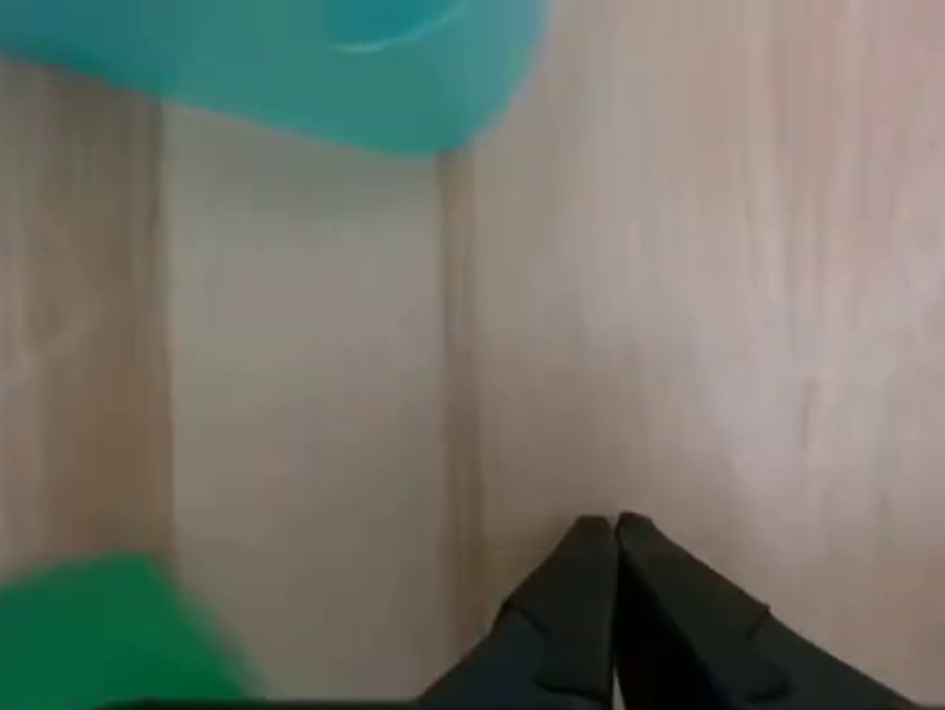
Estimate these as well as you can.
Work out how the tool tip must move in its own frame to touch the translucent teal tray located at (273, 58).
It's 1.9 inches left, 2.6 inches up and 0.8 inches forward.

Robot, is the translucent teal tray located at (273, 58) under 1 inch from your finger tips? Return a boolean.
false

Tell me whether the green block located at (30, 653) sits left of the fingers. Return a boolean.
true

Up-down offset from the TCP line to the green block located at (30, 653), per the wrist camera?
You need 0.6 inches down.

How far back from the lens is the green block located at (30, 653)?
Approximately 4.3 inches.

